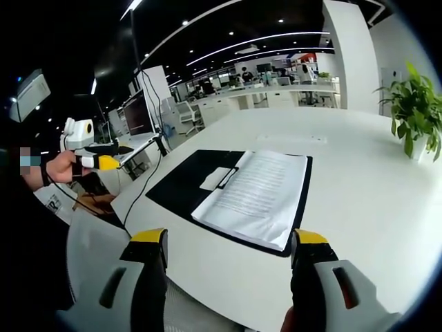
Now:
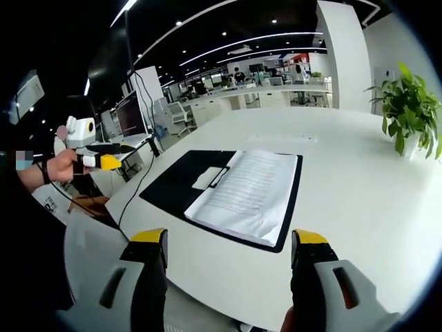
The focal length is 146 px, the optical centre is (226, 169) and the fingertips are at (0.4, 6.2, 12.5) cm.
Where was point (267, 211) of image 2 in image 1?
[276, 214]
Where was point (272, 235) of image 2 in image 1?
[281, 239]
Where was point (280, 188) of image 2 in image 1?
[289, 190]
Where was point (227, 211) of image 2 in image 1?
[236, 213]
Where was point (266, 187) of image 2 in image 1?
[275, 188]
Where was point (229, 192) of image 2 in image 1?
[238, 193]
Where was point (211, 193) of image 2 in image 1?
[219, 194]
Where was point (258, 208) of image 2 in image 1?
[267, 211]
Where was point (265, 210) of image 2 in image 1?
[274, 213]
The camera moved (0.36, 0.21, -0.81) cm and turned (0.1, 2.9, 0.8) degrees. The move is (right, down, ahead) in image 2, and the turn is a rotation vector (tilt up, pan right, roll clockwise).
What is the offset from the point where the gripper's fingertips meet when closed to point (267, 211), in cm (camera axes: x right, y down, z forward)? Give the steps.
Same point in image 1: (276, 214)
Lens distortion: small
With the camera's turn undone = (276, 214) rotated by (-0.1, -2.9, -0.8) degrees = (269, 213)
Disparity in x = 269 − 267 = 2 px, too small to triangulate
Estimated depth ≈ 27.3 cm
Right of the camera ≈ 8.1 cm
Down from the camera ≈ 8.4 cm
Offset = (right, down, depth) − fingertips = (8.1, 8.4, 27.3) − (0.4, 6.2, 12.5) = (7.7, 2.2, 14.8) cm
Would closing now pinch that exact spot? no
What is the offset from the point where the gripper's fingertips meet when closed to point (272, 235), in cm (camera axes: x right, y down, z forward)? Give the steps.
Same point in image 1: (281, 239)
Lens distortion: too large to triangulate
Estimated depth ≈ 23.1 cm
Right of the camera ≈ 8.1 cm
Down from the camera ≈ 11.8 cm
Offset = (right, down, depth) − fingertips = (8.1, 11.8, 23.1) − (0.4, 6.2, 12.5) = (7.7, 5.6, 10.6) cm
Would closing now pinch that exact spot? no
